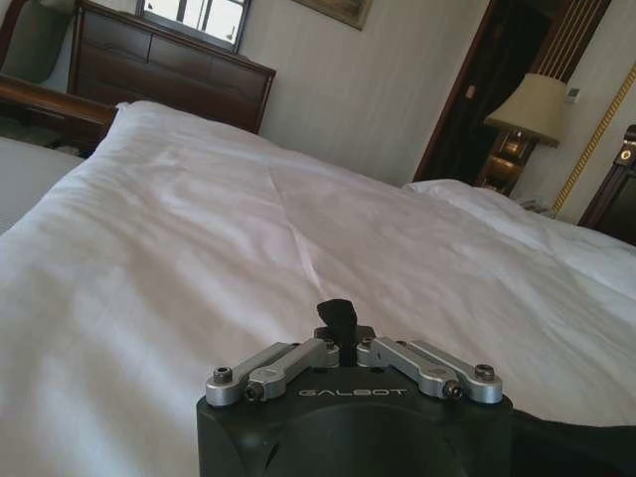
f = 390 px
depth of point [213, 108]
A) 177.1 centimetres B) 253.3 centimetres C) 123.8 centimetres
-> B
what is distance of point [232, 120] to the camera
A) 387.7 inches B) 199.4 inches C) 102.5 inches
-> C
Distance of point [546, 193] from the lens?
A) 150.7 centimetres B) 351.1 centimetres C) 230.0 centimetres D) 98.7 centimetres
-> C
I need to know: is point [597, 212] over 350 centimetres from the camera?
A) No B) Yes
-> A
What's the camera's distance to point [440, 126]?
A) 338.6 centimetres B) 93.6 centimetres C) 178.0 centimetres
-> A
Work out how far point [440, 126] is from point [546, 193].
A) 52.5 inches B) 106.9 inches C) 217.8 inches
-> A
